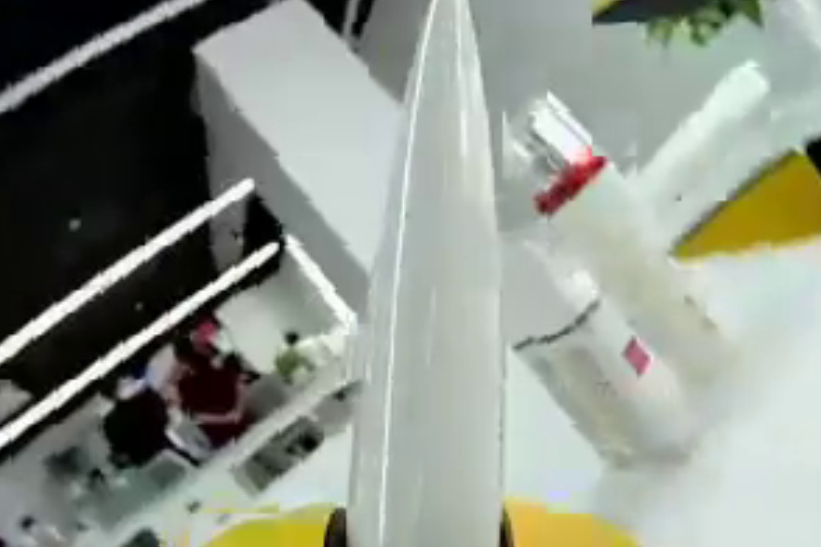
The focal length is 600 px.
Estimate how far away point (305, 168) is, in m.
2.850
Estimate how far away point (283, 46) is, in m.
3.006
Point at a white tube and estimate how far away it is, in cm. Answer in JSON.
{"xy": [428, 464], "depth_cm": 8.6}
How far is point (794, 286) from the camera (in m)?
0.330
